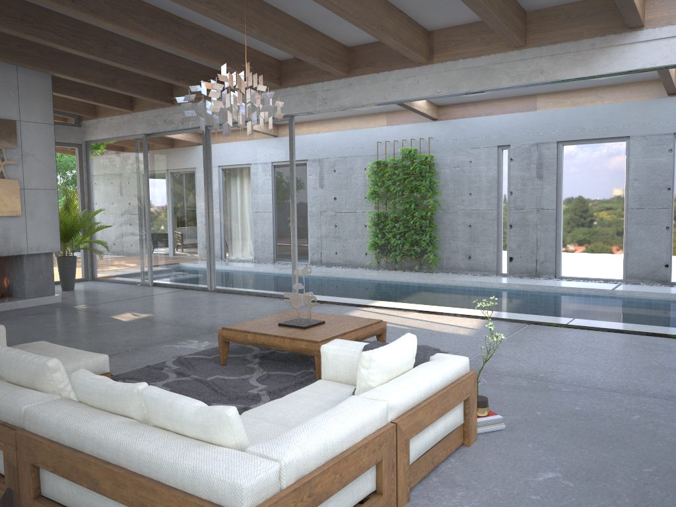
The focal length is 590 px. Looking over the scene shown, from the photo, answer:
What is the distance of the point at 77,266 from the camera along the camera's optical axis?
11.5 metres

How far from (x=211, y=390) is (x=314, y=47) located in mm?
4545

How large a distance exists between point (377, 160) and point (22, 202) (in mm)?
6767

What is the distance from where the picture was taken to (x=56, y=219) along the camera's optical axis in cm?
884

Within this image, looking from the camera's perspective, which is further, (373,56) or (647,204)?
(647,204)

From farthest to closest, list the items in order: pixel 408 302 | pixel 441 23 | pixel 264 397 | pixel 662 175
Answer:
1. pixel 662 175
2. pixel 408 302
3. pixel 441 23
4. pixel 264 397

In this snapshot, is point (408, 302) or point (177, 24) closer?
point (177, 24)

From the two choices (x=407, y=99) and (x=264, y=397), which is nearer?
(x=264, y=397)

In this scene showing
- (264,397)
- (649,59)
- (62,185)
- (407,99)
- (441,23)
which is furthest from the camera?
(62,185)

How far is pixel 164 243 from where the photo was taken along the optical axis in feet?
34.4

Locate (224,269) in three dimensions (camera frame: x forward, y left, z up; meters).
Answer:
(9.67, 1.87, -0.26)

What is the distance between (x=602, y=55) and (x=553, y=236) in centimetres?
502

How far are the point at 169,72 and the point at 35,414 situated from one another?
6675mm

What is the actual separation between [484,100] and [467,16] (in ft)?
15.8

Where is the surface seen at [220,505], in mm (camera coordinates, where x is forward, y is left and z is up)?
(1931, 386, -831)

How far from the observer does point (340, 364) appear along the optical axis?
368 cm

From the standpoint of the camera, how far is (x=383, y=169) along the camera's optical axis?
12.4 m

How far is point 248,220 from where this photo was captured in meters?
9.29

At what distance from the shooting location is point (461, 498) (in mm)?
2783

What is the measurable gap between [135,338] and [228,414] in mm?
4607

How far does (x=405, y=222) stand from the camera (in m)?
12.1

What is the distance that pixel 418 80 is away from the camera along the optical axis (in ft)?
24.0

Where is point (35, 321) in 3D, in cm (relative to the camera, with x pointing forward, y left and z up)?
(739, 381, -86)
